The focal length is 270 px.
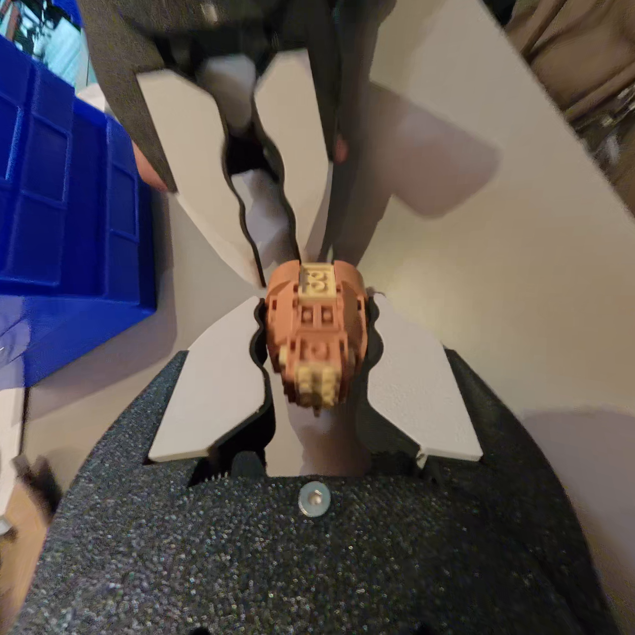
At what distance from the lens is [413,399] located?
0.243 feet

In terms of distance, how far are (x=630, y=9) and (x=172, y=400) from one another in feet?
0.722

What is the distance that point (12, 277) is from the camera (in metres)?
0.154

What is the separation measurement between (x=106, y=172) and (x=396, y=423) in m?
0.308

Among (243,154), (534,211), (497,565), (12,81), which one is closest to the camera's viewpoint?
(497,565)

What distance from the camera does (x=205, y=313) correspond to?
8.57 inches

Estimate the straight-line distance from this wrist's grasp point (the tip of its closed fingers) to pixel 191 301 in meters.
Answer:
0.137

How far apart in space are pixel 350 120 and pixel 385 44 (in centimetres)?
5.6

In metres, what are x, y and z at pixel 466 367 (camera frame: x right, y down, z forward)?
(0.047, 0.016, 0.084)

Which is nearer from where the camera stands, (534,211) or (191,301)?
(534,211)

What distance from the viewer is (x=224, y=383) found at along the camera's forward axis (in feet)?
0.258

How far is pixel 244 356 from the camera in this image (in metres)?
0.089

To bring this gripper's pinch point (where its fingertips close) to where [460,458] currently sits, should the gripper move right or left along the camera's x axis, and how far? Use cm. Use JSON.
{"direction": "right", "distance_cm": 3.3}

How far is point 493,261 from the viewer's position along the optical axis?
12.9cm

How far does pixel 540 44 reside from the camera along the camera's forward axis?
135 millimetres

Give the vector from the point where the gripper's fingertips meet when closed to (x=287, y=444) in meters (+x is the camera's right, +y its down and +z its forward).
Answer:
(-0.017, 0.086, 0.017)

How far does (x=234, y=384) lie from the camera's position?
0.257ft

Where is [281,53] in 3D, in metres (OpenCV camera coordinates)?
(-0.015, -0.108, 0.109)

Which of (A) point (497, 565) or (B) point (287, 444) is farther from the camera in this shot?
(B) point (287, 444)

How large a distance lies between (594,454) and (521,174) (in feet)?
0.411

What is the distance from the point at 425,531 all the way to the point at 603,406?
0.353ft

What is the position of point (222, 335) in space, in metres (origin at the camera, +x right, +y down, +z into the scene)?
(-0.035, 0.007, 0.099)

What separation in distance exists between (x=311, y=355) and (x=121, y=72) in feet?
0.417

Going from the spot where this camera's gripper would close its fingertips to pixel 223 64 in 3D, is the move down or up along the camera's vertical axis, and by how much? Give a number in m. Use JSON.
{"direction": "up", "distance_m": 0.101}

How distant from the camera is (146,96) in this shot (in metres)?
0.104

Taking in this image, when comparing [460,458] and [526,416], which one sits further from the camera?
[526,416]

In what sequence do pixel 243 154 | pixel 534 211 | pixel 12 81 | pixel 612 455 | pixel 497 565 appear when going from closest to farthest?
pixel 497 565, pixel 612 455, pixel 534 211, pixel 243 154, pixel 12 81
